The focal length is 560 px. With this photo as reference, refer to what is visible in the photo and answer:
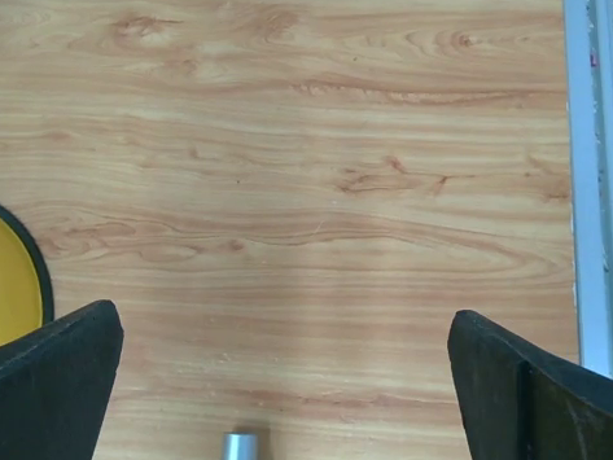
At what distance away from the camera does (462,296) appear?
0.422 m

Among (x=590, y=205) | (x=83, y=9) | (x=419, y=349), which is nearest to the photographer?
(x=419, y=349)

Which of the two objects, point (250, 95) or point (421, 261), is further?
point (250, 95)

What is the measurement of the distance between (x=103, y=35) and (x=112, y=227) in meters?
0.167

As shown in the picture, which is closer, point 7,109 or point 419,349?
point 419,349

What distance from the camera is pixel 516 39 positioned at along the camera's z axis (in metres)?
0.470

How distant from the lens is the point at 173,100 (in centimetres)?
45.8

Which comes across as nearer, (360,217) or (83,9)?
(360,217)

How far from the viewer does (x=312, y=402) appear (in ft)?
1.329

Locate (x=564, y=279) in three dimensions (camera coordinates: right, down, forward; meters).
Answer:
(0.198, 0.038, 0.425)

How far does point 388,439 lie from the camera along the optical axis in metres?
0.399

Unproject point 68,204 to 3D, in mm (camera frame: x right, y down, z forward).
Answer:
(-188, -20, 438)

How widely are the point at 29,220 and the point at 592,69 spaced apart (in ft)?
1.585

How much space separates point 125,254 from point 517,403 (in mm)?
376

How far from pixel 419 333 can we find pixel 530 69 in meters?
0.239

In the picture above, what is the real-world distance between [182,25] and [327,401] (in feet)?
1.078

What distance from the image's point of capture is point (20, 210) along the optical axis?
1.434 feet

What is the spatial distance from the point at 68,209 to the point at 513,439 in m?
0.410

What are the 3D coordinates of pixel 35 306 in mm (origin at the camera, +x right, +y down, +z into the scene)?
(-203, 58, 413)

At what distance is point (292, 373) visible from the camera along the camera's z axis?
40.9 cm

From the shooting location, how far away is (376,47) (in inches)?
18.44

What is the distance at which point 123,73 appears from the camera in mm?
463

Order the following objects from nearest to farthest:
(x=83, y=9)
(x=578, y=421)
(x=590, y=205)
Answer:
(x=578, y=421), (x=590, y=205), (x=83, y=9)
